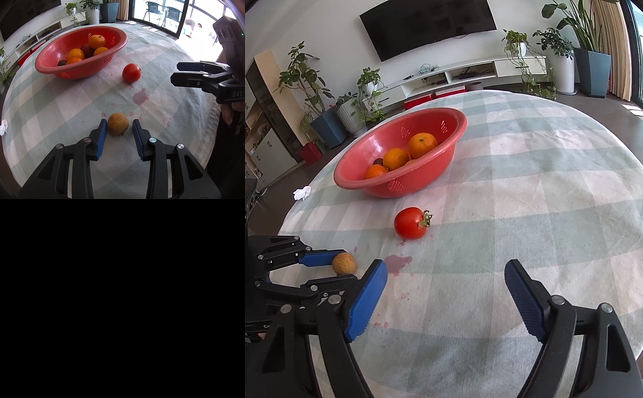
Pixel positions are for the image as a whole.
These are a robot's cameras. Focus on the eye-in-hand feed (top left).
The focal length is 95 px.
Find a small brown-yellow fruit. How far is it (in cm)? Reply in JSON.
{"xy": [118, 125], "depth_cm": 10.4}
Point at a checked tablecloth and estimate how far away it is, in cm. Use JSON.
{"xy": [161, 50], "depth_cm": 23.0}
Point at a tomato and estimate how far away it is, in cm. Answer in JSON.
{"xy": [131, 73], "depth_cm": 14.6}
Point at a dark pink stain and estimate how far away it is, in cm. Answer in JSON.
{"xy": [140, 96], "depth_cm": 15.1}
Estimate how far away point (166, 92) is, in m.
0.156
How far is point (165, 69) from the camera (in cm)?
18.8
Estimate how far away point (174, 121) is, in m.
0.128
